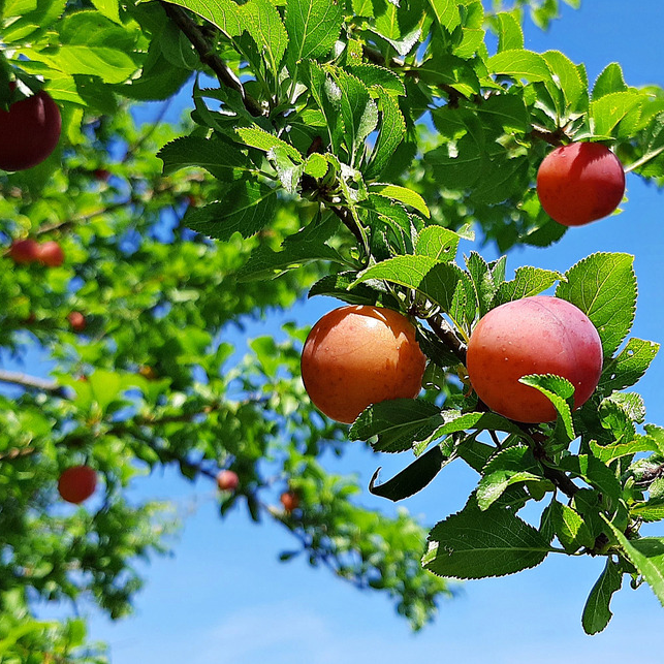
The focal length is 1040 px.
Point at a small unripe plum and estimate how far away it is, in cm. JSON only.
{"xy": [533, 353], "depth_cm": 24.0}
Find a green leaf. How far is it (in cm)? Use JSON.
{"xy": [483, 544], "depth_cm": 25.8}
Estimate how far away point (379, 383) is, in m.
0.276
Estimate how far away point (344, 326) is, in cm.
27.9
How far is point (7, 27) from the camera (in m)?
0.354
